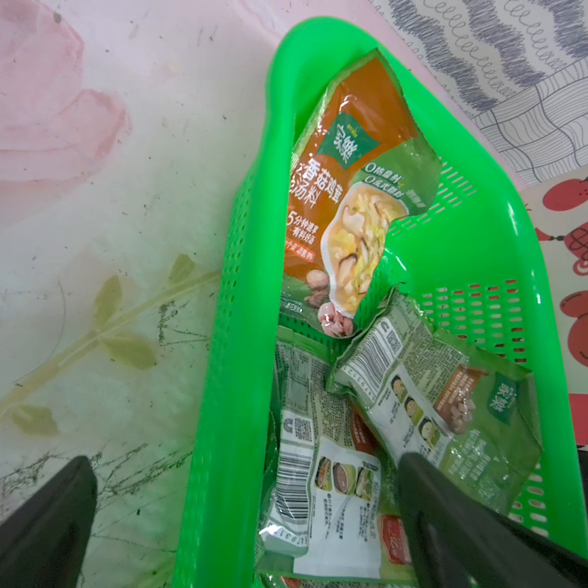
* **fingers to the green basket at pixel [476, 272] forward along the gripper's axis (cm):** 18.9
* **the green basket at pixel [476, 272] sideways distance from gripper (cm; positive means right):** 19.3
* **the printed packet at pixel [332, 533] left/right from fingers (cm; use signs: + is right):** 4.9
* **the printed packet at pixel [332, 533] approach-axis distance ahead of gripper (cm):** 4.5
